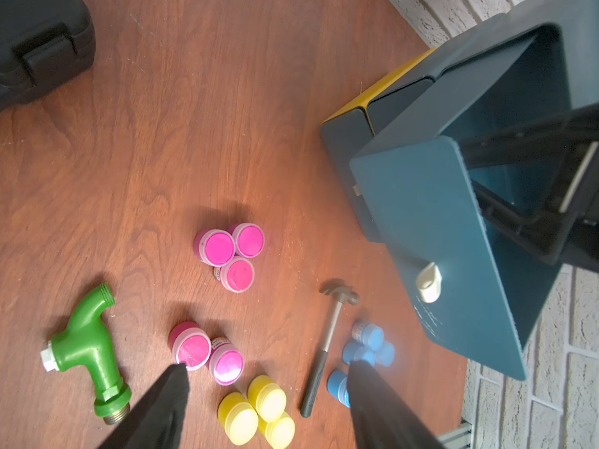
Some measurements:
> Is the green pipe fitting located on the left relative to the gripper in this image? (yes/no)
Yes
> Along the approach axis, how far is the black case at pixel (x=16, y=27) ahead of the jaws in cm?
~12.1cm
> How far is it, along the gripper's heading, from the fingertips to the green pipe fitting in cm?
~7.9cm
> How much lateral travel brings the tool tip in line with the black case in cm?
14.7cm to the left
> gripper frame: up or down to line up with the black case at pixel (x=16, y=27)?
Up
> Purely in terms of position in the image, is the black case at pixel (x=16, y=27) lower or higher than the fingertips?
Higher
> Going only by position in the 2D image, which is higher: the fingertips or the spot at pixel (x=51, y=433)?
The fingertips
